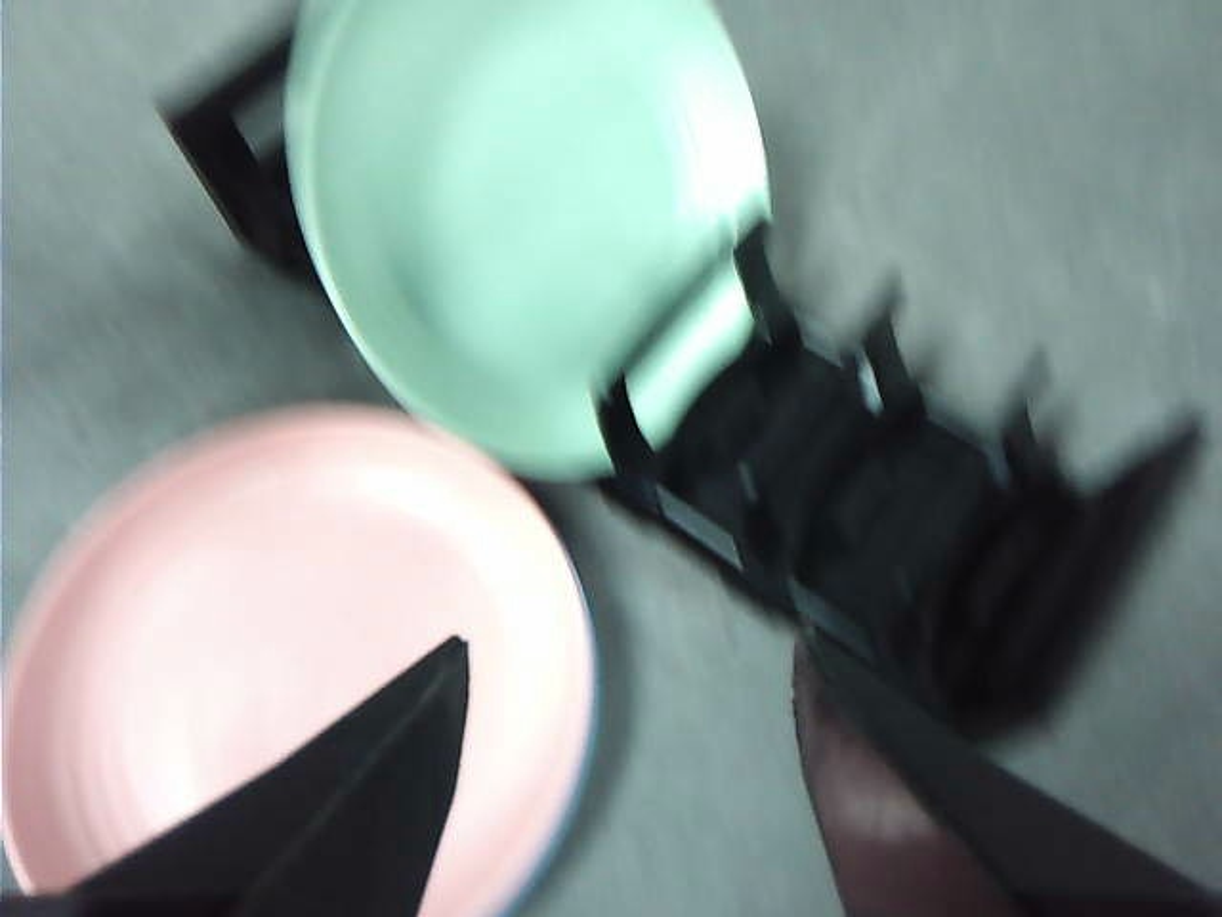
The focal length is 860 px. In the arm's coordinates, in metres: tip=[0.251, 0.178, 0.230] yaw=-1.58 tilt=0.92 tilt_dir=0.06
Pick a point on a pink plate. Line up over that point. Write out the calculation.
Pink plate: pixel (294, 554)
Going straight down, the gripper lands at: (673, 851)
Offset right in the image ≈ -0.150 m
Offset up in the image ≈ 0.107 m
Image right, in the arm's axes = (cos(yaw), sin(yaw)) = (cos(-1.58), sin(-1.58)) = (-0.009, -1.000)
Image up, in the arm's axes = (-sin(yaw), cos(yaw)) = (1.000, -0.009)
Move = offset right × image right + offset up × image up = -0.150 × (-0.009, -1.000) + 0.107 × (1.000, -0.009) = (0.108, 0.149) m
Goal = tip + move = (0.251, 0.178) + (0.108, 0.149) = (0.359, 0.327) m
Distance to move = √(0.108² + 0.149²) = 0.184 m
Lined up to begin with (within 0.02 m)? 0.184 ≥ 0.02, so no
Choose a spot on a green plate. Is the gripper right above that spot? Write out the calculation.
Green plate: pixel (531, 176)
Going straight down, the gripper lands at: (673, 851)
Offset right in the image ≈ -0.048 m
Offset up in the image ≈ 0.229 m
Image right, in the arm's axes = (cos(yaw), sin(yaw)) = (cos(-1.58), sin(-1.58)) = (-0.009, -1.000)
Image up, in the arm's axes = (-sin(yaw), cos(yaw)) = (1.000, -0.009)
Move = offset right × image right + offset up × image up = -0.048 × (-0.009, -1.000) + 0.229 × (1.000, -0.009) = (0.229, 0.046) m
Goal = tip + move = (0.251, 0.178) + (0.229, 0.046) = (0.480, 0.224) m
Distance to move = √(0.229² + 0.046²) = 0.234 m
Lined up (within 0.02 m)? 0.234 ≥ 0.02, so no
